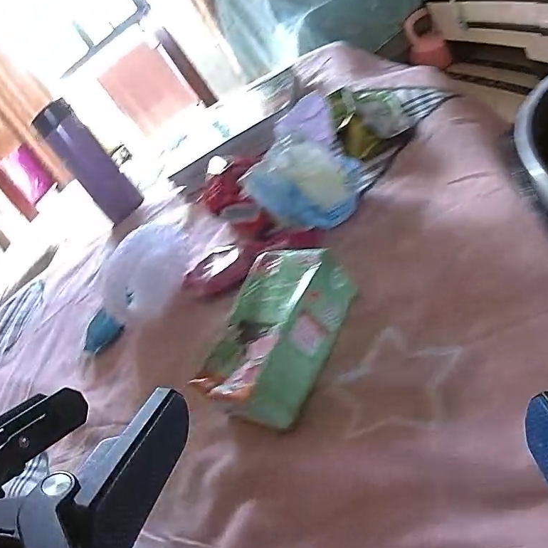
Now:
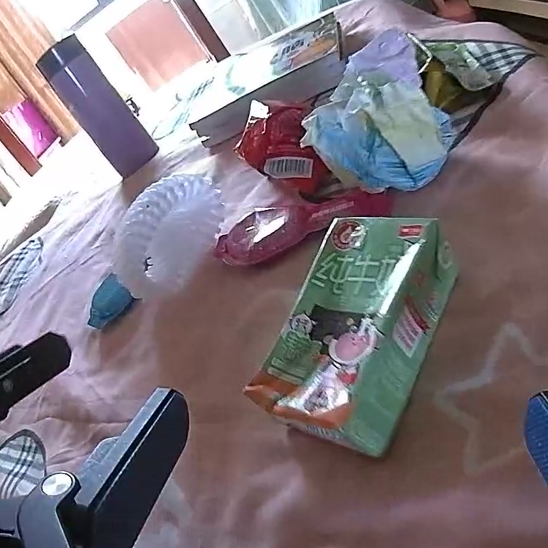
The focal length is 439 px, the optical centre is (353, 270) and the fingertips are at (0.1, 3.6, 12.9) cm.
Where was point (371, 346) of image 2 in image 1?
[273, 345]
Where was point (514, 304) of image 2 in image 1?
[395, 312]
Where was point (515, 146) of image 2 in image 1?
[416, 184]
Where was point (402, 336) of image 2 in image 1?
[301, 340]
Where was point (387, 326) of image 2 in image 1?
[285, 331]
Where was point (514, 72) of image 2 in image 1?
[428, 115]
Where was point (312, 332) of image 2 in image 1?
[238, 339]
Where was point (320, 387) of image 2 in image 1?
[238, 377]
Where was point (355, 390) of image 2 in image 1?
[259, 377]
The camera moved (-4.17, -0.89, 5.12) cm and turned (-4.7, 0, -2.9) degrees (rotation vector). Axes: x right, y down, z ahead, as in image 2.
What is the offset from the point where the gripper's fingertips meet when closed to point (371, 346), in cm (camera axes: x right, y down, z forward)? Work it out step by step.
In image 1: (273, 345)
Lens distortion: small
Corrected for the turn = (273, 345) rotated by (4.7, 0, 2.9) degrees = (271, 304)
Disparity in x = 271 − 371 = -100 px
Pixels from centre = 271 − 353 = -82 px
Depth = (focal length × move right − pixels from centre × move ahead) / disparity = (439 × (-4.17) − (-82) × 5.12) / (-100) = (-1830.63 − (-419.84)) / (-100) = -1410.79 / (-100) = 14.1 cm
Right of the camera = (x − centre x) × depth / focal length = (371 − 353) × 14.1 / 439 = 0.6 cm
Down from the camera = (y − centre y) × depth / focal length = (346 − 270) × 14.1 / 439 = 2.4 cm
From the fingertips = (right, down, depth) − fingertips = (0.6, 2.4, 14.1) − (0.1, 3.6, 12.9) = (0.5, -1.2, 1.2) cm
Is that point where the fingertips would close? maybe
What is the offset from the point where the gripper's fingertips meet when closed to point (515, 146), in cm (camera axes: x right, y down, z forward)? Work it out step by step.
In image 1: (416, 184)
Lens distortion: too large to triangulate
Depth ≈ 21.1 cm
Right of the camera ≈ 8.4 cm
Down from the camera ≈ -6.4 cm
From the fingertips = (right, down, depth) − fingertips = (8.4, -6.4, 21.1) − (0.1, 3.6, 12.9) = (8.3, -10.0, 8.2) cm
Is that point where the fingertips would close? no
